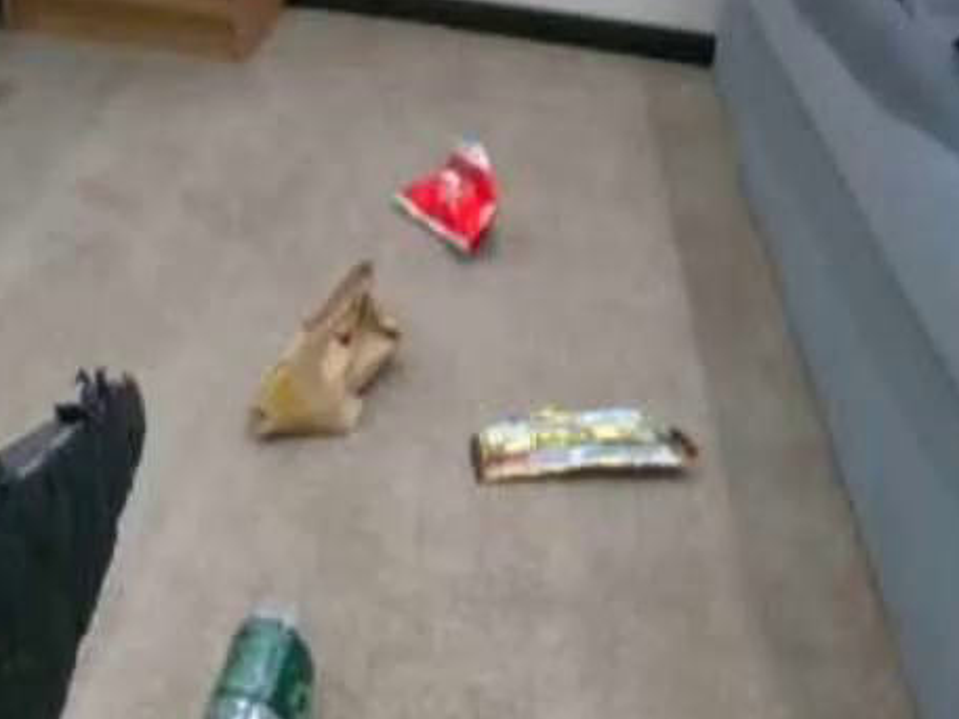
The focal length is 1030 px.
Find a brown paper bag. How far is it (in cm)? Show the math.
Pixel: (314, 387)
Edges: (295, 336), (367, 388)
Size in the image = sqrt((367 - 295)^2 + (388 - 336)^2) = 89 px
Physical size: about 7.8 cm
Depth = focal length * physical size / size in the image = 1030 * 7.8 / 89 = 90.3 cm
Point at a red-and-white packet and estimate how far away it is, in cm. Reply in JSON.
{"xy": [455, 202], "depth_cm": 124.7}
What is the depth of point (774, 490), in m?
0.948
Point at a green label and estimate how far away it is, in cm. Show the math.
Pixel: (266, 671)
Edges: (226, 662), (312, 692)
Size in the image = sqrt((312 - 226)^2 + (692 - 662)^2) = 91 px
Physical size: about 5.4 cm
Depth = focal length * physical size / size in the image = 1030 * 5.4 / 91 = 61.1 cm
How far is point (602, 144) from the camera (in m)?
1.590
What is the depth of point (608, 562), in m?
0.847
